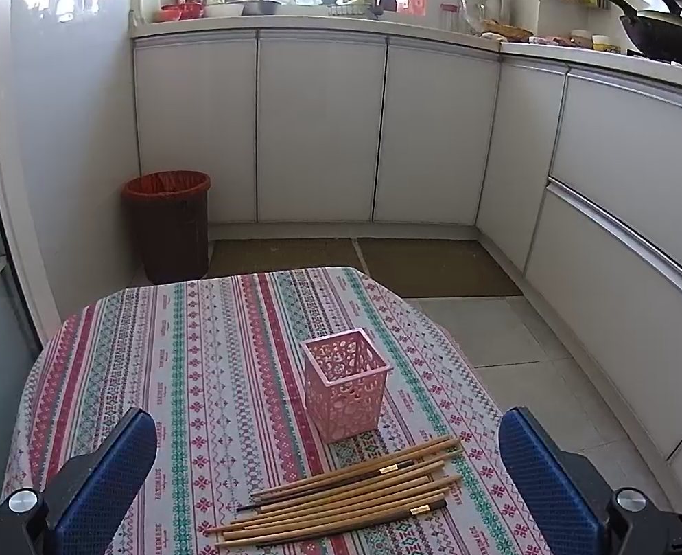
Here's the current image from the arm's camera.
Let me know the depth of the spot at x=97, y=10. Roughly 76.4 cm.
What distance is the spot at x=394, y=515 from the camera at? Roughly 37.6 cm.
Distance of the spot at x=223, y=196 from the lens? Roughly 136.3 cm.
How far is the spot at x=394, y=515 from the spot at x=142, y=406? Roughly 33.1 cm.
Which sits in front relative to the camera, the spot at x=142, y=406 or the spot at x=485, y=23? The spot at x=142, y=406.
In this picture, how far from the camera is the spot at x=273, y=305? Roughly 68.4 cm.
